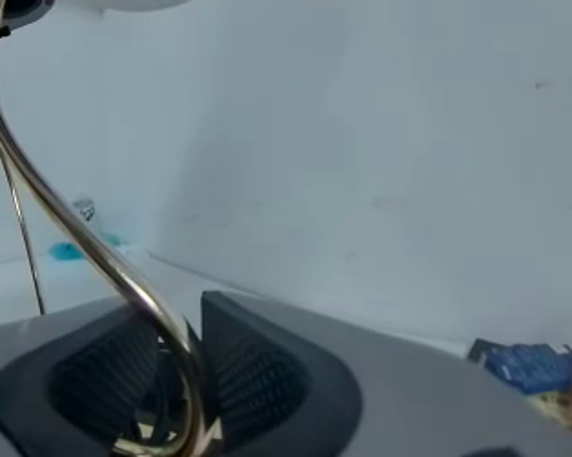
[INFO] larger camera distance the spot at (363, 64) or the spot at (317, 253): The spot at (317, 253).
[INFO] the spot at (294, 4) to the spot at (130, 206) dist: 63.9cm.
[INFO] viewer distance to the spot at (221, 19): 43.3cm.
